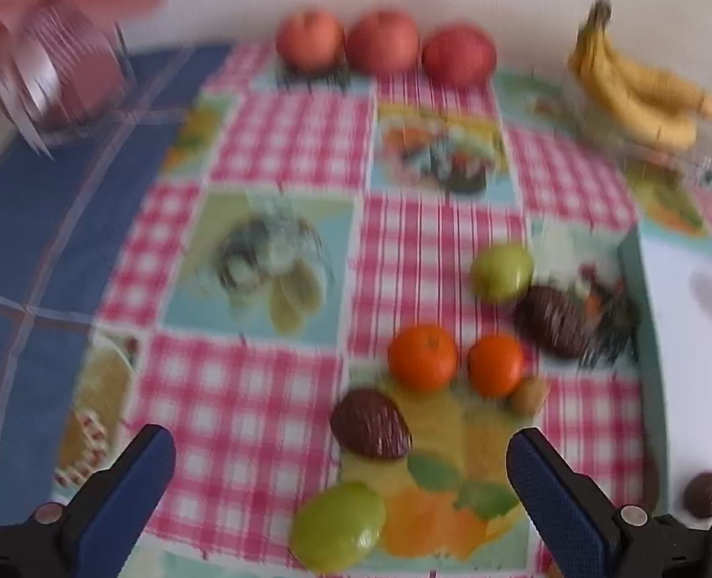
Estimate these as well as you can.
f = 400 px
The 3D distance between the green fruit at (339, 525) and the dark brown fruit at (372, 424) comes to 0.05 meters.
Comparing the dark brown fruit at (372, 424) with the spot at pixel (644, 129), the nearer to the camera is the dark brown fruit at (372, 424).
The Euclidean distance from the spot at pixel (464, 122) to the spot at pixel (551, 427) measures 0.27 meters.
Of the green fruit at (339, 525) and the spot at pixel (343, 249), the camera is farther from the spot at pixel (343, 249).
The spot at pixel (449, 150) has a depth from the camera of 0.31 meters.
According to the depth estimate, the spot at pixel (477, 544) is 0.18 meters from the camera.
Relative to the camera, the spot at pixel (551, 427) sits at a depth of 0.21 meters.
